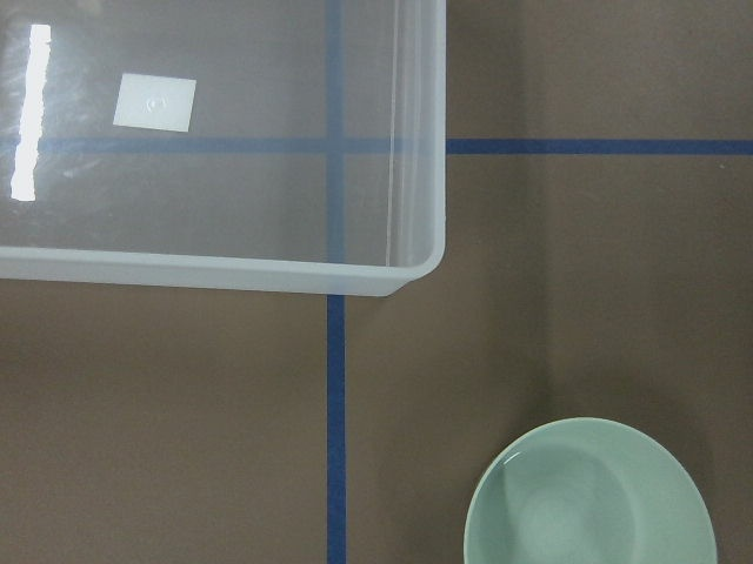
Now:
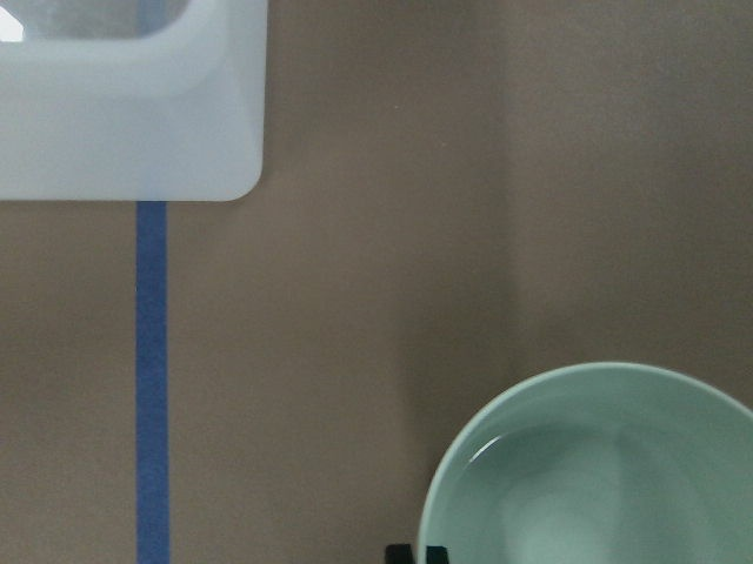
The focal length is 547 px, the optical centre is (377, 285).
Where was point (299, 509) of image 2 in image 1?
[412, 479]
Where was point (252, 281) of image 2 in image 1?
[386, 338]
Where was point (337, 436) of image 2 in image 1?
[436, 436]
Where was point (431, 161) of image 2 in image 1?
[497, 268]
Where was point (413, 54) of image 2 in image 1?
[488, 199]
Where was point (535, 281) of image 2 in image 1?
[560, 346]
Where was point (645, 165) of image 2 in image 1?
[632, 275]
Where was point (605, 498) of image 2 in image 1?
[598, 484]
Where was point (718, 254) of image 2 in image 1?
[676, 334]
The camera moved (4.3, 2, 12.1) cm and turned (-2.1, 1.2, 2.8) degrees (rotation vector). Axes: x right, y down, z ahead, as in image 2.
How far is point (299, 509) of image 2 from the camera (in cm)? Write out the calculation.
Same point in image 1: (412, 479)
Lens distortion: small
Corrected for the turn = (412, 479) rotated by (2.1, -1.2, -2.8) degrees = (409, 455)
Parallax in x = 409 - 299 = 110 px
Pixels from centre = 409 - 377 = 32 px
Depth = (focal length · move right - pixels from centre · move ahead) / parallax = (547 · 4.3 - 32 · 12.1) / 110 = (2352.1 - 387.2) / 110 = 1964.9 / 110 = 17.9 cm
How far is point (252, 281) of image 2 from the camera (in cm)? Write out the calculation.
Same point in image 1: (386, 338)
Lens distortion: small
Corrected for the turn = (386, 338) rotated by (2.1, -1.2, -2.8) degrees = (377, 318)
Parallax in x = 377 - 252 = 125 px
Pixels from centre = 377 - 377 = 0 px
Depth = (focal length · move right - pixels from centre · move ahead) / parallax = (547 · 4.3 - 0 · 12.1) / 125 = (2352.1 - 0) / 125 = 2352.1 / 125 = 18.8 cm
